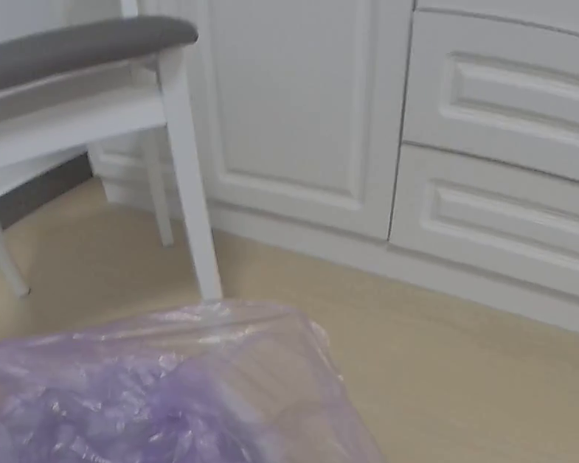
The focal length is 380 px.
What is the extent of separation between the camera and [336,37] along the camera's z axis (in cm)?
52.8

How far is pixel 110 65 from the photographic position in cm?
32.4

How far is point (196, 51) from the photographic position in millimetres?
654

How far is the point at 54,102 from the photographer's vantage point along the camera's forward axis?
0.989 feet

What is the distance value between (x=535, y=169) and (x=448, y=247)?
0.615ft

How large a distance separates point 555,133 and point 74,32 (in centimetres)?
54.3

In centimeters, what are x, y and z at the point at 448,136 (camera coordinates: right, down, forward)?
(22.1, -13.9, 51.2)

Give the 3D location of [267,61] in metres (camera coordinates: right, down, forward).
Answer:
(-0.037, -0.273, 0.600)

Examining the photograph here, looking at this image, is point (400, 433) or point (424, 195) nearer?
point (400, 433)

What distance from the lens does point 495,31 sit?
16.36 inches

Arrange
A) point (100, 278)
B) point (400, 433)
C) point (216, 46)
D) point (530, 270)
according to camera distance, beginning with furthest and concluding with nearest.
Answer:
point (100, 278) > point (216, 46) > point (530, 270) > point (400, 433)

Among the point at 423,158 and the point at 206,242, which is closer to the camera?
the point at 206,242

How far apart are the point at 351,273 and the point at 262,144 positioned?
0.289m

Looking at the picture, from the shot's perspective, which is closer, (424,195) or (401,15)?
(401,15)

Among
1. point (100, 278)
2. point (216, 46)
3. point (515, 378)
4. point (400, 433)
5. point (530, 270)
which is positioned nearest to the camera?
point (400, 433)

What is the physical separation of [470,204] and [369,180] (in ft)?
0.536

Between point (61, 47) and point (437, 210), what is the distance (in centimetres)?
52.5

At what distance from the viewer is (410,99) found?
516mm

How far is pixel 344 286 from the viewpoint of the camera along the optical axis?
0.684m

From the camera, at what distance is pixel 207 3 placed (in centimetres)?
59.6

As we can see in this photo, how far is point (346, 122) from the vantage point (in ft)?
1.923

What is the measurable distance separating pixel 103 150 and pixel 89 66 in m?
0.700

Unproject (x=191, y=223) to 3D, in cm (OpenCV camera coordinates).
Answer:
(-10.8, -1.0, 42.2)
